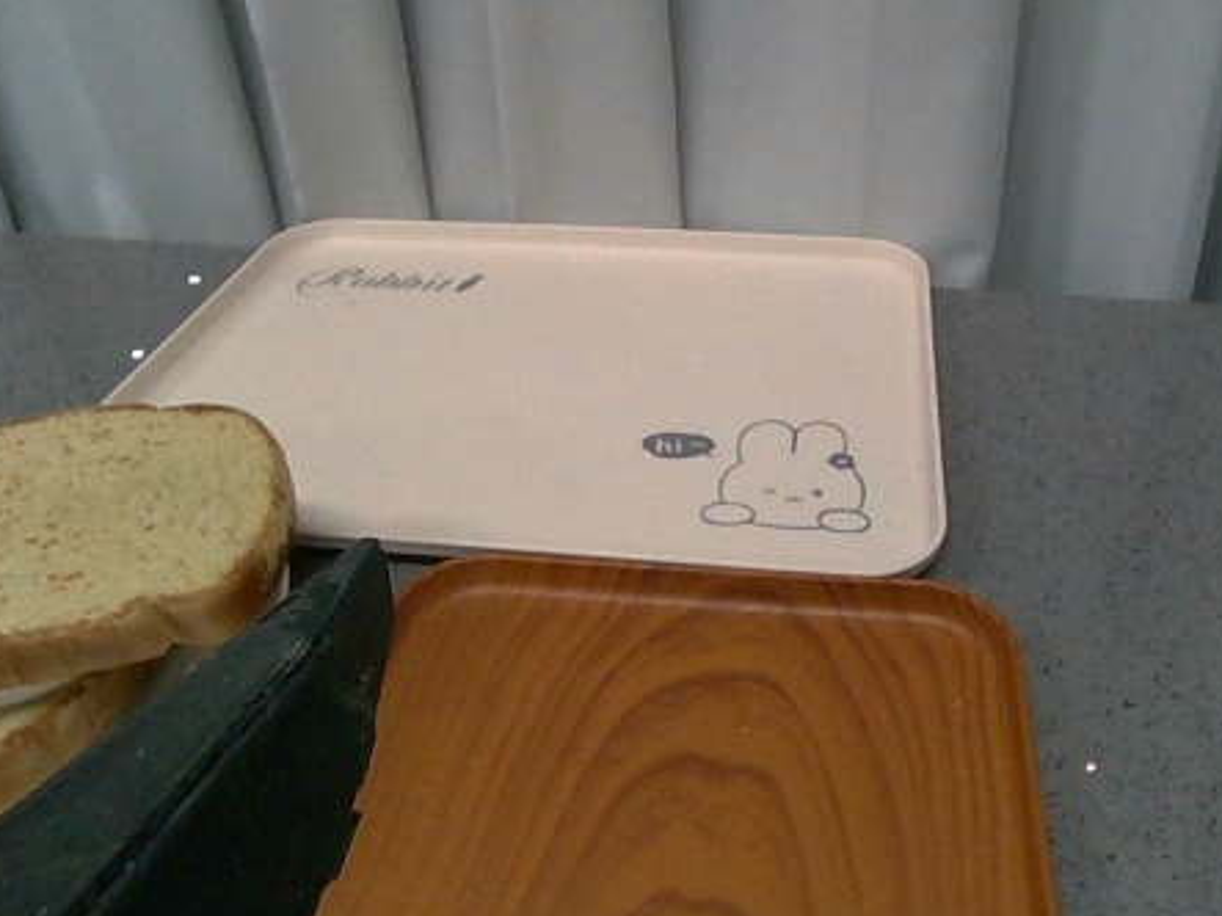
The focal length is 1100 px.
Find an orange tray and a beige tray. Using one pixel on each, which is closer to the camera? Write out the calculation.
Orange tray: pixel (690, 776), depth: about 34.5 cm
Beige tray: pixel (569, 373), depth: about 54.2 cm
Depths: 34.5 < 54.2
Answer: orange tray
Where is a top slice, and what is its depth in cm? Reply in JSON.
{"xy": [56, 539], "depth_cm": 33.1}
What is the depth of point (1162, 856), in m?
0.323
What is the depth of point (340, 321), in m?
0.586
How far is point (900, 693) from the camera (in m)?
0.371
